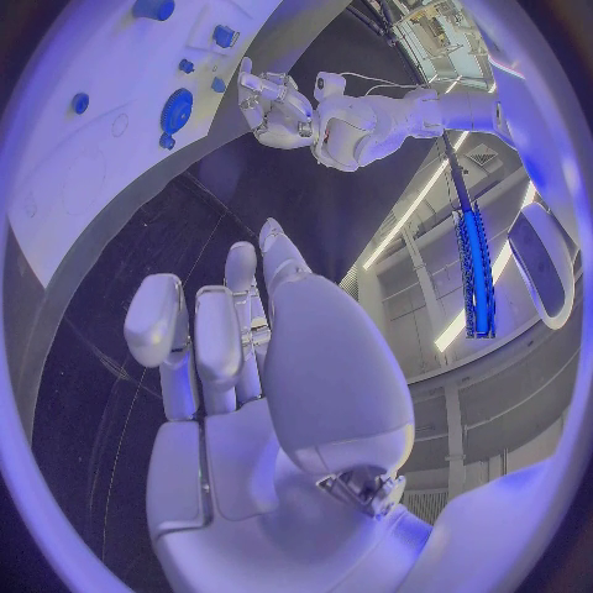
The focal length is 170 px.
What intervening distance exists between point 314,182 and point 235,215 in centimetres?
54.9

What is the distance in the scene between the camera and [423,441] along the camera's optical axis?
145.5 centimetres

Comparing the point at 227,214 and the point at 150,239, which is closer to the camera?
the point at 150,239

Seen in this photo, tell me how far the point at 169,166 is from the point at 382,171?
1331 millimetres

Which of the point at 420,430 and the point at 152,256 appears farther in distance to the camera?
the point at 420,430

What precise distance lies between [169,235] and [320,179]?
3.053 feet

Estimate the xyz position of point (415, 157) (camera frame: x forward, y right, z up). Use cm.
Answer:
(96.9, 102.9, 91.5)

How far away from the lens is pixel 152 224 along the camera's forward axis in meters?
0.546

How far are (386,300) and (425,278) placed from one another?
35.67 inches

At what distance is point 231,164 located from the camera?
812mm

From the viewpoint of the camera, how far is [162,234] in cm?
58.2

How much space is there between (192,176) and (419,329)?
9.956 ft

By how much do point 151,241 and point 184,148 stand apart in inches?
18.67

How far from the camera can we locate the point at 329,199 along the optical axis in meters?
1.092

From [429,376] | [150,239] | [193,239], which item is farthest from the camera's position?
[429,376]

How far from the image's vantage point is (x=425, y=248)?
7.714ft

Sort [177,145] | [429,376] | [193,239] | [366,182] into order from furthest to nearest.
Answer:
[429,376] > [366,182] > [193,239] > [177,145]

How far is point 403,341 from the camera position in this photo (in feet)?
7.383

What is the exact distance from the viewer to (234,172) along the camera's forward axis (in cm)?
83.7

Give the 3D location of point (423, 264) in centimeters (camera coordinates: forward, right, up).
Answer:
(195.9, 191.0, 35.6)

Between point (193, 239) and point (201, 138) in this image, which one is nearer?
point (201, 138)

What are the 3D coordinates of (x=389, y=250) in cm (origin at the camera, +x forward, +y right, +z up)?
(268.3, 179.0, 66.2)

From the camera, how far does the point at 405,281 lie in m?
2.494
